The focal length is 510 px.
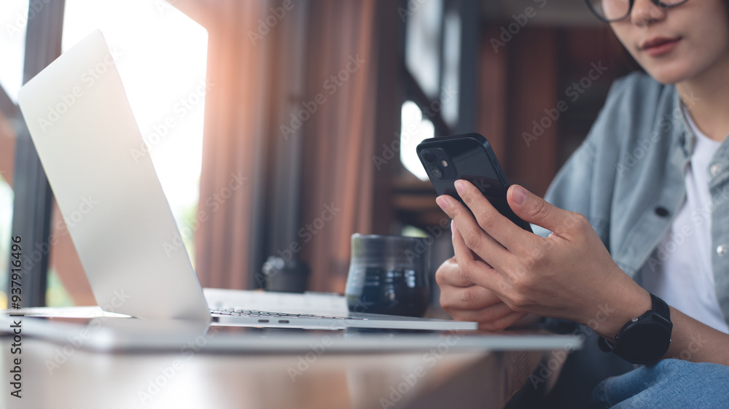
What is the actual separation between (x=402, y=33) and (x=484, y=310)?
9.43ft

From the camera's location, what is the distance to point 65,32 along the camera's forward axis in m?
1.33

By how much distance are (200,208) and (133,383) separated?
5.58ft

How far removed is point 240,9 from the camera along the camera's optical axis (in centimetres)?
210

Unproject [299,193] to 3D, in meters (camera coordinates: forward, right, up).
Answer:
(2.49, -0.32, 0.05)

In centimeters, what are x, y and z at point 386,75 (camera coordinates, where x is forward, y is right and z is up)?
(282, 12, 71)

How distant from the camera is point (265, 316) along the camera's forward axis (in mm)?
522

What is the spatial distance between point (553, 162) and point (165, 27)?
4.65m

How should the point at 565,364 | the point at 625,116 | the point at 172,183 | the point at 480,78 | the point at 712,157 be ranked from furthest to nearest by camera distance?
1. the point at 480,78
2. the point at 172,183
3. the point at 625,116
4. the point at 712,157
5. the point at 565,364

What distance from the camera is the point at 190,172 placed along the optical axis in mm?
1886

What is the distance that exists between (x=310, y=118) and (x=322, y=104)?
9 cm

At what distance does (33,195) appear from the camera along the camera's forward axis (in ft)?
4.21

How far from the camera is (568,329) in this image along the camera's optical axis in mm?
786

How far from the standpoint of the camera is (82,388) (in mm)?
287

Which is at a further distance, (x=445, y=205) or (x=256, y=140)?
(x=256, y=140)

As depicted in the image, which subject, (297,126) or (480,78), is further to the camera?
(480,78)

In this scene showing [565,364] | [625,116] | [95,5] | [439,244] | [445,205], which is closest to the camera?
[445,205]

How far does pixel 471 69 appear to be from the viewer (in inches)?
149

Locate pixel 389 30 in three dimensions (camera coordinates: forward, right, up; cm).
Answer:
(293, 14, 99)

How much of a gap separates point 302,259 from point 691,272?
67.7 inches

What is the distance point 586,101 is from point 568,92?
4.92 ft

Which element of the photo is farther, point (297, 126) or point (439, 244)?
point (439, 244)

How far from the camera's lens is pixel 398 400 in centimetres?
28
